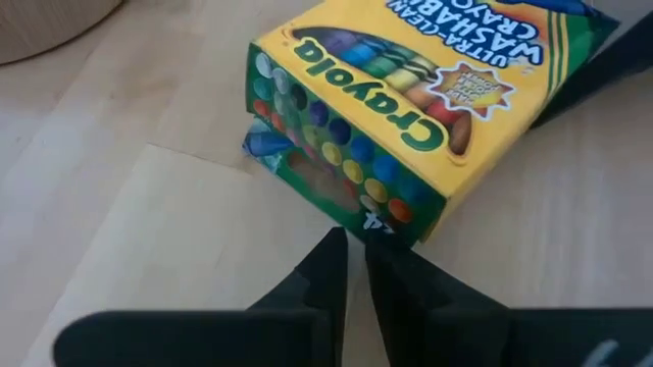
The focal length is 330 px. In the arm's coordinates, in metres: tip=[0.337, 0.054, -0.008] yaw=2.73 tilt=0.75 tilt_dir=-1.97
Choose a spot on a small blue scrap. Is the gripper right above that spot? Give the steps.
Small blue scrap: pixel (267, 150)
Going straight down, the gripper lands at: (359, 244)
Gap right in the picture ≈ -0.030 m
Gap up in the picture ≈ 0.031 m
Picture right, in the arm's axes = (cos(yaw), sin(yaw)) = (cos(2.73), sin(2.73)) = (-0.916, 0.400)
Picture up, in the arm's axes = (-sin(yaw), cos(yaw)) = (-0.400, -0.916)
Move = gap right × picture right + gap up × picture up = -0.030 × (-0.916, 0.400) + 0.031 × (-0.400, -0.916) = (0.015, -0.040) m
Goal = tip + move = (0.337, 0.054) + (0.015, -0.040) = (0.352, 0.014) m
Distance to move = √(0.015² + (-0.040)²) = 0.043 m
Lined up (within 0.02 m)? 0.043 ≥ 0.02, so no
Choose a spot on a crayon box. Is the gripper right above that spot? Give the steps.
Crayon box: pixel (409, 102)
Going straight down, the gripper lands at: (359, 244)
Gap right in the picture ≈ 0.011 m
Gap up in the picture ≈ 0.027 m
Picture right, in the arm's axes = (cos(yaw), sin(yaw)) = (cos(2.73), sin(2.73)) = (-0.916, 0.400)
Picture up, in the arm's axes = (-sin(yaw), cos(yaw)) = (-0.400, -0.916)
Move = gap right × picture right + gap up × picture up = 0.011 × (-0.916, 0.400) + 0.027 × (-0.400, -0.916) = (-0.021, -0.020) m
Goal = tip + move = (0.337, 0.054) + (-0.021, -0.020) = (0.316, 0.034) m
Distance to move = √((-0.021)² + (-0.020)²) = 0.029 m
Lined up (within 0.02 m)? 0.029 ≥ 0.02, so no
